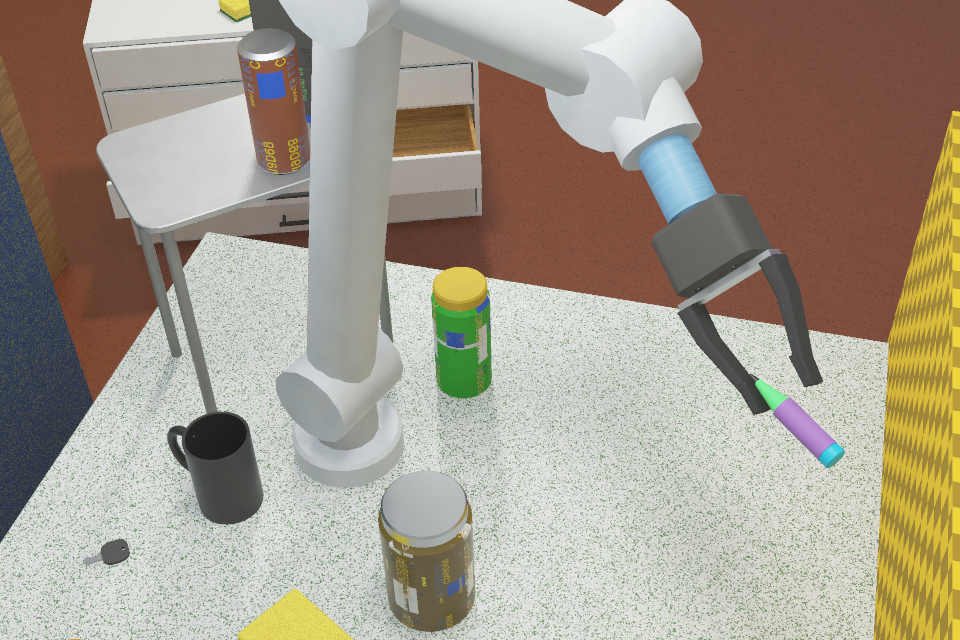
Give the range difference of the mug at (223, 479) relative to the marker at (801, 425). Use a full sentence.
Subtracting the depth of the marker at (801, 425) from that of the mug at (223, 479) gives 0.33 m.
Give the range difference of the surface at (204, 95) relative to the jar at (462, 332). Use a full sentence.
Subtracting the depth of the jar at (462, 332) from that of the surface at (204, 95) gives 1.33 m.
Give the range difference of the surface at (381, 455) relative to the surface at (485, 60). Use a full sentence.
Subtracting the depth of the surface at (485, 60) from that of the surface at (381, 455) gives 0.35 m.
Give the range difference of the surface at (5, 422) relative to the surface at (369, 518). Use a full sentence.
Subtracting the depth of the surface at (369, 518) from that of the surface at (5, 422) gives 0.46 m.
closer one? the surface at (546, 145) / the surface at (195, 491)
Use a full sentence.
Of the surface at (546, 145) and the surface at (195, 491), the shallower in depth is the surface at (195, 491).
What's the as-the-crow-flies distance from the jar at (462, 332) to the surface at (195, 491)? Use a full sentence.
The surface at (195, 491) lies at a distance from the jar at (462, 332) of about 0.32 m.
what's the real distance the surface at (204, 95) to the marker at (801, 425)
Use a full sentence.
A straight line from the surface at (204, 95) to the marker at (801, 425) would be 2.01 m long.
